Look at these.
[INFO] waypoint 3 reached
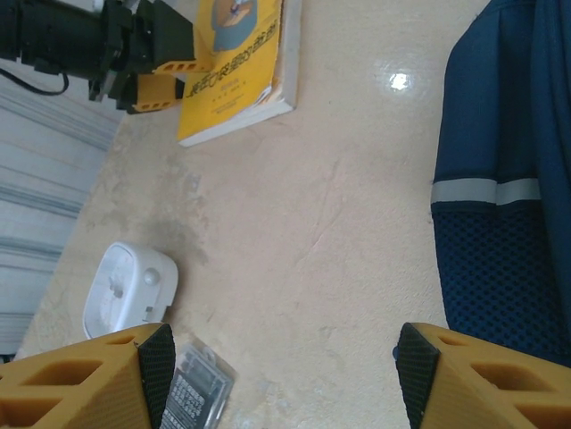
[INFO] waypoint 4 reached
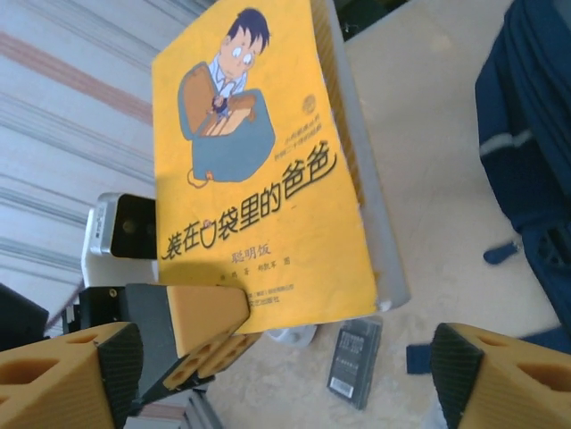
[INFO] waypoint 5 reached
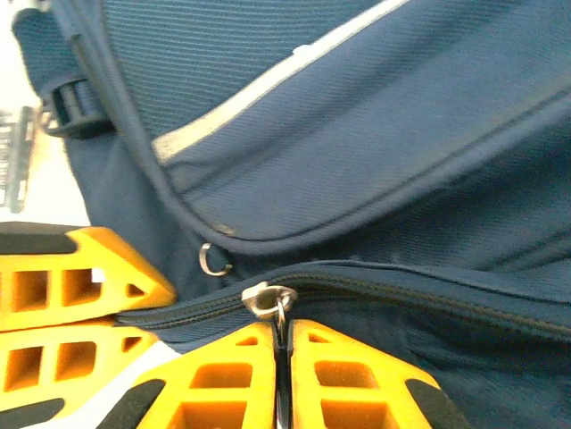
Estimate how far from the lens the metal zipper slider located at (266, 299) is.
8.9 cm

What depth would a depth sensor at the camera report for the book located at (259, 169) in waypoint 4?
18.5 cm

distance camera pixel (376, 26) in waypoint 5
9.6 cm

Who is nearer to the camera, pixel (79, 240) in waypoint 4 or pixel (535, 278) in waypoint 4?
pixel (535, 278) in waypoint 4

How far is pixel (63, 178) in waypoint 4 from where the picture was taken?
58.1 cm

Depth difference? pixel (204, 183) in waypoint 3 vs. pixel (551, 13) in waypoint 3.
19.4 cm

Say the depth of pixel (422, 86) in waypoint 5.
9.4 cm

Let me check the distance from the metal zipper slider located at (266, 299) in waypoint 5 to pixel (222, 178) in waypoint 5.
4.3 cm

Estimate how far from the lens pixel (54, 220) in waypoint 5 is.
25.1 cm

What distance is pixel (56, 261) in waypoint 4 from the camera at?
57.9 cm

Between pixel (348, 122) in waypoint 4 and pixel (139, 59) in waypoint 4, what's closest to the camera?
pixel (348, 122) in waypoint 4

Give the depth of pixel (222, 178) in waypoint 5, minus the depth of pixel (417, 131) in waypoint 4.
-30.9 cm

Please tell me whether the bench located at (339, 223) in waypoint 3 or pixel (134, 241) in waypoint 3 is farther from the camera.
pixel (134, 241) in waypoint 3

